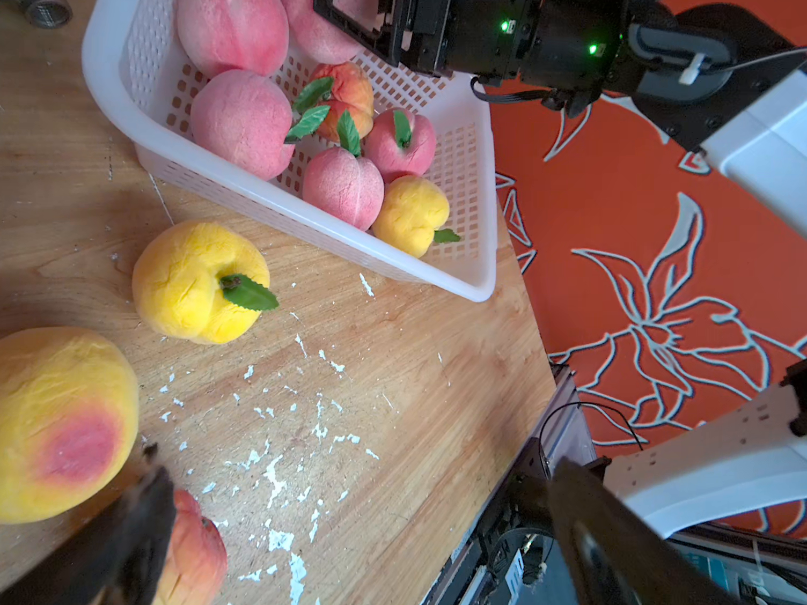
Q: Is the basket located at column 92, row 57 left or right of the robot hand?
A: left
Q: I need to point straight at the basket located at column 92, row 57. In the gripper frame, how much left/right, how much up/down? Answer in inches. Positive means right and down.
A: (-4, -4)
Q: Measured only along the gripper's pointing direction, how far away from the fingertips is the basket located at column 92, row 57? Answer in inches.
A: 5
